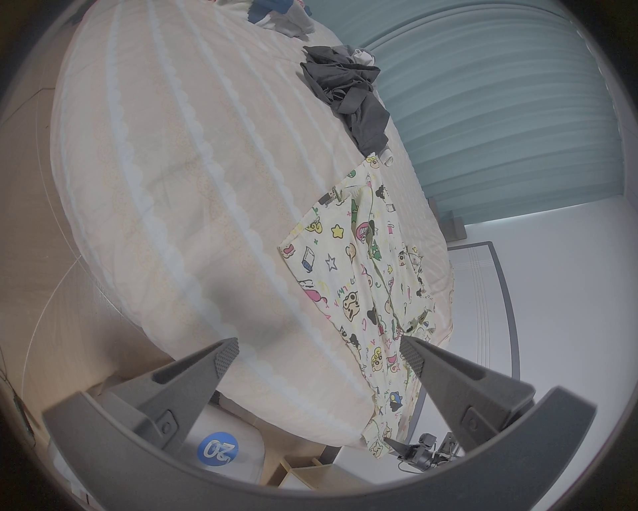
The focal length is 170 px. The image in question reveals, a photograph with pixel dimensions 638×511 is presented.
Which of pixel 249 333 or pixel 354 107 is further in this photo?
pixel 354 107

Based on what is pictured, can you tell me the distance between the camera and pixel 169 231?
0.384 feet

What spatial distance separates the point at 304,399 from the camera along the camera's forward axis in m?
0.188

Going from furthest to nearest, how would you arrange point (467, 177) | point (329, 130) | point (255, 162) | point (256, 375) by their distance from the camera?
point (467, 177) → point (329, 130) → point (255, 162) → point (256, 375)

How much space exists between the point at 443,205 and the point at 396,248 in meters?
1.466

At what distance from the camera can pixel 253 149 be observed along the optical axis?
0.187 m

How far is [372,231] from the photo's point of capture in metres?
0.348

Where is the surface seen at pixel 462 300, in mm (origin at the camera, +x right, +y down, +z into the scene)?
(875, 273, 837)

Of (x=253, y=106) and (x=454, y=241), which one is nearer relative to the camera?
(x=253, y=106)

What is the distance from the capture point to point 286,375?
0.177 meters

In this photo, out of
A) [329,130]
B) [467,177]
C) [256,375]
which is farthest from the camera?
[467,177]

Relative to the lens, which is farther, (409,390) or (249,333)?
(409,390)

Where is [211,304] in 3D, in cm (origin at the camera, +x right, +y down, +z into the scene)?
(-9.6, 4.4, 13.6)

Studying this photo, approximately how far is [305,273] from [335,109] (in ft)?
1.308

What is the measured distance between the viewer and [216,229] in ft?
0.486

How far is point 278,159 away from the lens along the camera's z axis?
214 millimetres

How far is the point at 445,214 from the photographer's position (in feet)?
4.761

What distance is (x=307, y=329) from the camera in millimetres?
208

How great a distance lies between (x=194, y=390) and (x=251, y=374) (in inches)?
4.88

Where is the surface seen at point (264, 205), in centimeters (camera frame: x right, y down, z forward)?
(-6.3, -5.9, 19.1)

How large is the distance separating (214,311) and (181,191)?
0.114m

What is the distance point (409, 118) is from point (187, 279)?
5.365 ft

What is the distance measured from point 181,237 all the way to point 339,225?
22.3 centimetres
